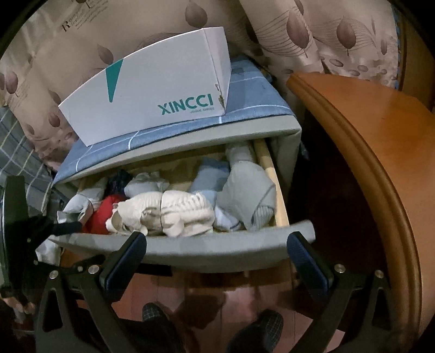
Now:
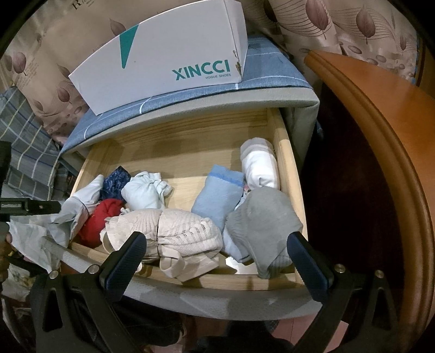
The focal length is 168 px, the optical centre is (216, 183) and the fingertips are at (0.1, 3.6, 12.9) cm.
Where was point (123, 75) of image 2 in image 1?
[110, 109]
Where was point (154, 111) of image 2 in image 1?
[142, 147]
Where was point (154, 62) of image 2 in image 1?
[139, 96]
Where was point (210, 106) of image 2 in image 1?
[196, 142]
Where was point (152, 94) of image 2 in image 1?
[140, 128]
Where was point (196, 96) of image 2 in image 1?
[182, 132]
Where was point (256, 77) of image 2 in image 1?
[239, 108]
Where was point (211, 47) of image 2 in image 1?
[194, 81]
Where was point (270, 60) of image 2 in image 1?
[252, 86]
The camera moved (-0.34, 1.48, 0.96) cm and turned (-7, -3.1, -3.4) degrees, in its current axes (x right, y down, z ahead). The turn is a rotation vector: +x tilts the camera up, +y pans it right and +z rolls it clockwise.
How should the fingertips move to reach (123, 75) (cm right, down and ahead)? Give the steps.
In image 1: (110, 109)
Lens distortion: too large to triangulate
Estimated depth ~ 17.6 cm
Right of the camera ~ -13.5 cm
Down from the camera ~ -15.6 cm
Offset = (right, down, depth) - fingertips = (-13.5, -15.6, 17.6) - (0.1, 3.6, 12.9) = (-13.6, -19.2, 4.7) cm
Between the fingers? no
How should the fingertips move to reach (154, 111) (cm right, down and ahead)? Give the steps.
In image 1: (142, 147)
Lens distortion: too large to triangulate
Estimated depth ~ 19.1 cm
Right of the camera ~ -8.0 cm
Down from the camera ~ -9.3 cm
Offset = (right, down, depth) - fingertips = (-8.0, -9.3, 19.1) - (0.1, 3.6, 12.9) = (-8.1, -12.9, 6.2) cm
Between the fingers? no
